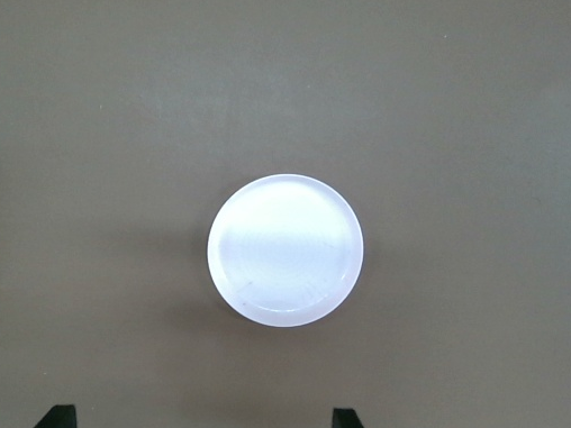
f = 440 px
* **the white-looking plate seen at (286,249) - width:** 19 centimeters
